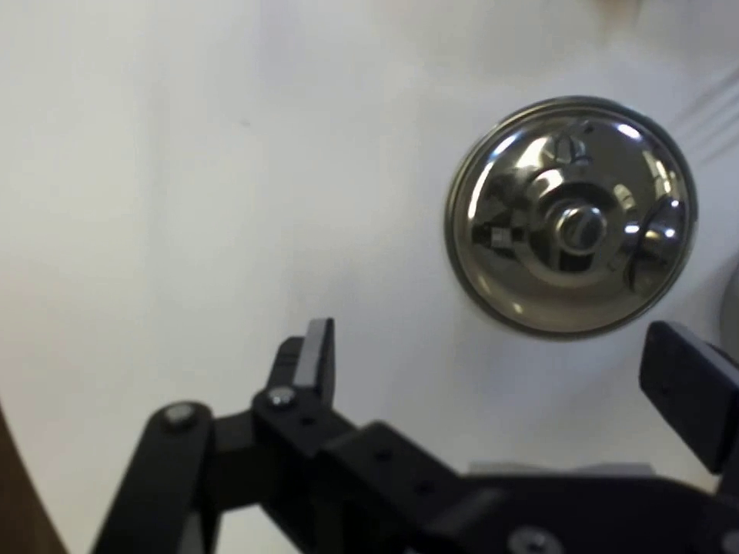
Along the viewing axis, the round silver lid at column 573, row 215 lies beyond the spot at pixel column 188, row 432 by 11.0 cm.
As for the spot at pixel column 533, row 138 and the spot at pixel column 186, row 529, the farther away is the spot at pixel column 533, row 138.
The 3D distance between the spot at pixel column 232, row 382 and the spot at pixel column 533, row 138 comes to 16.2 cm.
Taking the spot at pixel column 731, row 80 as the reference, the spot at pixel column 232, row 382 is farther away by 5.0 cm.
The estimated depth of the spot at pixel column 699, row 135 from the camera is 20.6 cm.
